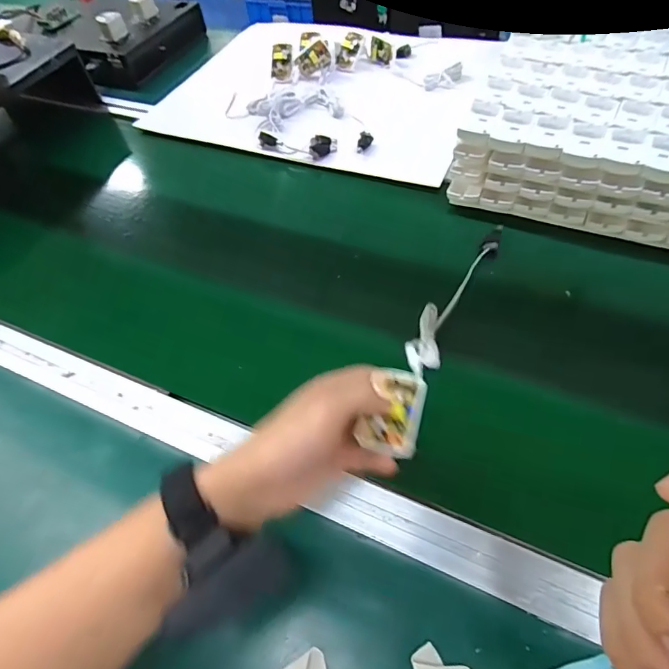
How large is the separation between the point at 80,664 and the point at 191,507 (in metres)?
0.09

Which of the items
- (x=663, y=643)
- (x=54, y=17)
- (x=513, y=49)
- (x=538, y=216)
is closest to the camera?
(x=663, y=643)

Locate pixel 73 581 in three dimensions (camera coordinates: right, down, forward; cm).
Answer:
(-14.6, 13.8, 25.4)

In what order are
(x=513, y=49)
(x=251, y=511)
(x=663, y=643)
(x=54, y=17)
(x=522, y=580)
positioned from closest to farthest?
1. (x=663, y=643)
2. (x=251, y=511)
3. (x=522, y=580)
4. (x=513, y=49)
5. (x=54, y=17)

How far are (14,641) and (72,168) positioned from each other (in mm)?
779

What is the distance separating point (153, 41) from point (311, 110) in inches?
14.65

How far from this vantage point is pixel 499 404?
50.3 cm

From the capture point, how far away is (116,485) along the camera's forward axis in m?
0.41

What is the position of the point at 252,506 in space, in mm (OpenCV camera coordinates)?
(-51, 108, 284)

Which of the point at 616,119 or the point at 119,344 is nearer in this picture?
the point at 616,119

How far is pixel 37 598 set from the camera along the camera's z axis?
0.25 m

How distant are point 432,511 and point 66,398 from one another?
1.178 ft

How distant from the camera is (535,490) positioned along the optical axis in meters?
0.46

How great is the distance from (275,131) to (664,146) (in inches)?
19.49

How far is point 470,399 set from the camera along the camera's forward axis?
519mm

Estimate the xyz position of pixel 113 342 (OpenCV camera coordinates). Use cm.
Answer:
(-41.6, 1.5, 85.5)

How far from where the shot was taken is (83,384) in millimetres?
472

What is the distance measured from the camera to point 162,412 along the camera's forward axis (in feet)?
1.46

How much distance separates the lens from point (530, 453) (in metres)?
0.47

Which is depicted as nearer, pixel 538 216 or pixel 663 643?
pixel 663 643

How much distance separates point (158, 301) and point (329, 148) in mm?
444

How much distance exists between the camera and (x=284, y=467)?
28.9cm
